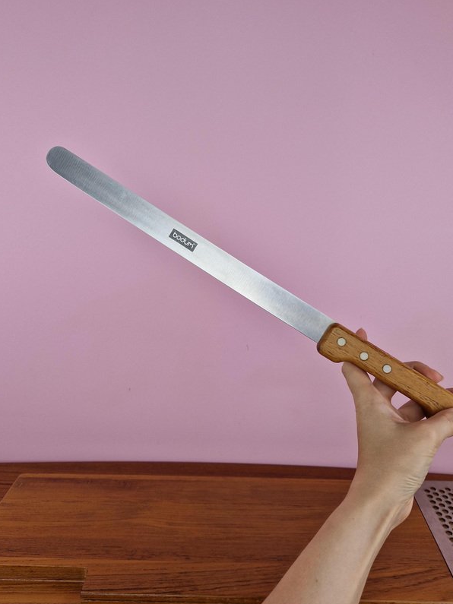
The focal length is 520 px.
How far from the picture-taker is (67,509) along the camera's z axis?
2.21ft

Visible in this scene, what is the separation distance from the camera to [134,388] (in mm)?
806

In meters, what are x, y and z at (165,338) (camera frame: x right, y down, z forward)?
(-0.09, 0.05, 0.78)

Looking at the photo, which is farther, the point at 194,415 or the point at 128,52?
the point at 194,415

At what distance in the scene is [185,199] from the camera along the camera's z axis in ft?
2.38

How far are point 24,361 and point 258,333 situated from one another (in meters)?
0.36

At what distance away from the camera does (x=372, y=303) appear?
758mm

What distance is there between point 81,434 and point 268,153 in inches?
20.3

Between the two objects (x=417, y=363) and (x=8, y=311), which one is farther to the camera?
(x=8, y=311)

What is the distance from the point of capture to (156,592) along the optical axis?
22.0 inches

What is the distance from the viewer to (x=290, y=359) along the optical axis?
0.79m

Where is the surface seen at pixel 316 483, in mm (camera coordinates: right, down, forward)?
(127, 257, 731)

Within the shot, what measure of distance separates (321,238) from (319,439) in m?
0.32

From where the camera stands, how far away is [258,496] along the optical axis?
27.8 inches

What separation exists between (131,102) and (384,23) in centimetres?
34

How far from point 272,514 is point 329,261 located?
13.9 inches

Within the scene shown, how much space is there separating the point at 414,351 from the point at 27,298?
0.58m

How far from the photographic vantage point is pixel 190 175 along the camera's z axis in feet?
2.36

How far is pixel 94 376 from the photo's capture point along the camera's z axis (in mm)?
801

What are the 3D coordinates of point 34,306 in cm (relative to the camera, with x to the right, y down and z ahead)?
(-28, 1, 77)
